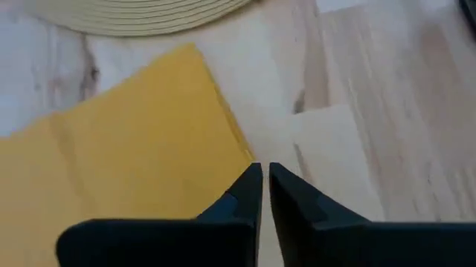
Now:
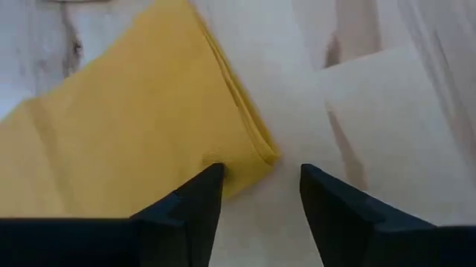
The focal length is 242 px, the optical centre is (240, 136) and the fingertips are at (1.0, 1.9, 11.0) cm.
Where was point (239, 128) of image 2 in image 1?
[239, 158]
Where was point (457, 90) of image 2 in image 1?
[374, 147]
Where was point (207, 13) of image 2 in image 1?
[212, 62]
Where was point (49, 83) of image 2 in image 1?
[65, 99]
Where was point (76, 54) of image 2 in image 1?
[93, 77]
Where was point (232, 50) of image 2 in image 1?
[229, 91]
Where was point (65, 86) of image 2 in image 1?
[83, 105]
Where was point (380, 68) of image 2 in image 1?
[328, 118]
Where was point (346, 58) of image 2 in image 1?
[308, 109]
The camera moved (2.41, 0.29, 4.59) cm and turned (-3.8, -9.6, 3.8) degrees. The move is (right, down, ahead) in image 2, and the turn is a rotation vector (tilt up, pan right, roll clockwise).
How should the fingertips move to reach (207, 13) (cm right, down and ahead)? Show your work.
In image 1: (212, 62)
Lens distortion: small
Corrected for the turn = (212, 62) rotated by (3.8, 9.6, -3.8) degrees = (247, 45)
Shift in x = 247 - 207 = 40 px
Pixels from centre = 247 - 240 = 7 px
Depth = (focal length · move right - pixels from centre · move ahead) / shift = (242 · 2.41 - 7 · 4.59) / 40 = (583.22 - 32.13) / 40 = 551.09 / 40 = 13.8 cm
Right of the camera = (x - centre x) · depth / focal length = (207 - 240) · 13.8 / 242 = -1.9 cm
Down from the camera = (y - centre y) · depth / focal length = (13 - 136) · 13.8 / 242 = -7.0 cm
From the fingertips = (right, down, depth) - fingertips = (-1.9, -7.0, 13.8) - (1.0, 1.9, 11.0) = (-2.9, -8.9, 2.8) cm
Between the fingers? no
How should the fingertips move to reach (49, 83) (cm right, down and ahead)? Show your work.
In image 1: (65, 99)
Lens distortion: small
Corrected for the turn = (65, 99) rotated by (3.8, 9.6, -3.8) degrees = (117, 96)
Shift in x = 117 - 49 = 68 px
Pixels from centre = 117 - 240 = -123 px
Depth = (focal length · move right - pixels from centre · move ahead) / shift = (242 · 2.41 - (-123) · 4.59) / 68 = (583.22 - (-564.57)) / 68 = 1147.79 / 68 = 16.9 cm
Right of the camera ≈ -13.5 cm
Down from the camera ≈ -3.7 cm
From the fingertips = (right, down, depth) - fingertips = (-13.5, -3.7, 16.9) - (1.0, 1.9, 11.0) = (-14.5, -5.6, 5.9) cm
Between the fingers? no
